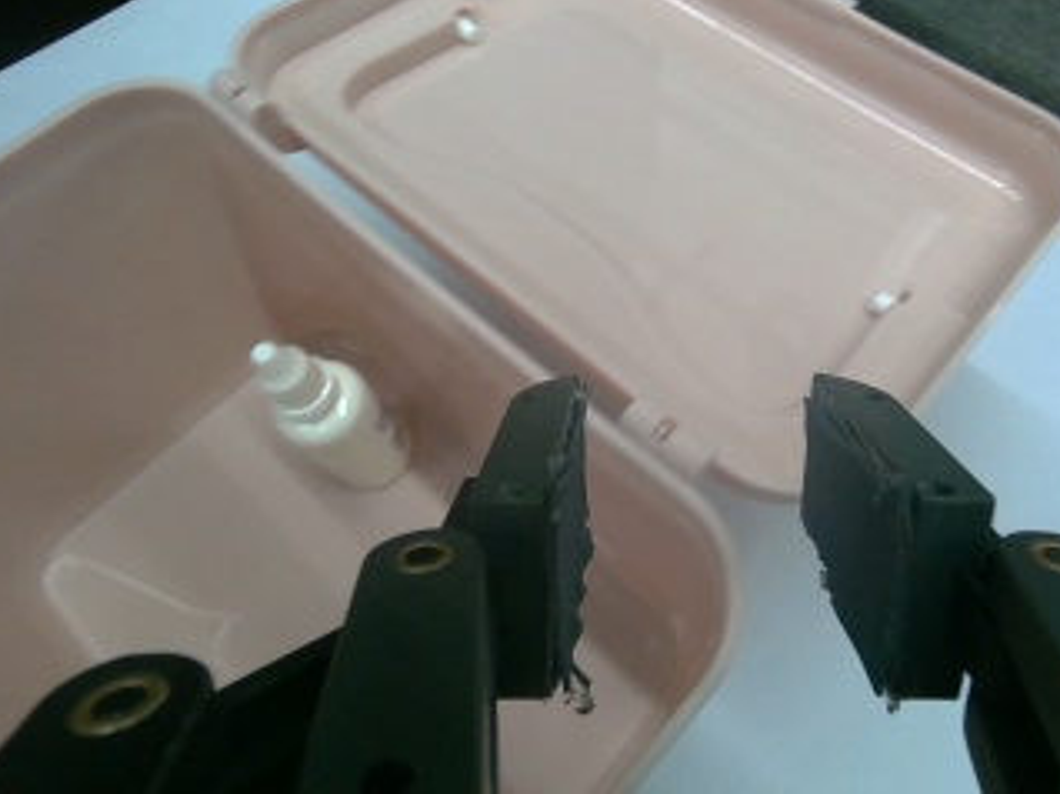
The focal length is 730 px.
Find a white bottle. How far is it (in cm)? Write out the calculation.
Pixel: (328, 418)
Endpoints: (289, 439), (364, 384)
Size in the image = √((364 - 289)² + (439 - 384)²) = 93 px
True size ≈ 2.8 cm
Distance from the camera = focal length × true size / size in the image = 730 × 2.8 / 93 = 22.0 cm
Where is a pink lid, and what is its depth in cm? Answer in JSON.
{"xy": [748, 201], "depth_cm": 21.9}
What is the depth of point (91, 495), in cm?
26.7
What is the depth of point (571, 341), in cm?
17.0
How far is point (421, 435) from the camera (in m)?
0.280
